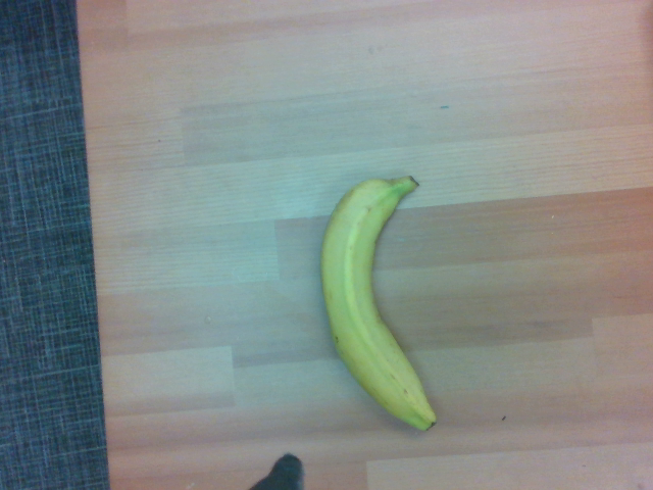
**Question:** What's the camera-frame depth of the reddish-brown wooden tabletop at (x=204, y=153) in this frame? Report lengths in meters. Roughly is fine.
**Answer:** It's roughly 0.44 m from the lens.

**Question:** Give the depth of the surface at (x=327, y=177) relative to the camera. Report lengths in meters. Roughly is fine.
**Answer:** About 0.44 m.

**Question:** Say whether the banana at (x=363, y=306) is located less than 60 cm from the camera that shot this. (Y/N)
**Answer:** Y

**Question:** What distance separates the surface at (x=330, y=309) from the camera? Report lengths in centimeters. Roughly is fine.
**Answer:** Close to 41 cm.

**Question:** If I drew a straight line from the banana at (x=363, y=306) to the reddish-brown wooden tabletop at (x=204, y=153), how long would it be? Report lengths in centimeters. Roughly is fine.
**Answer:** Straight line: 16 cm.

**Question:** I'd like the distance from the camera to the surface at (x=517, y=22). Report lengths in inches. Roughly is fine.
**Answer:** The camera is 18 in from the surface at (x=517, y=22).

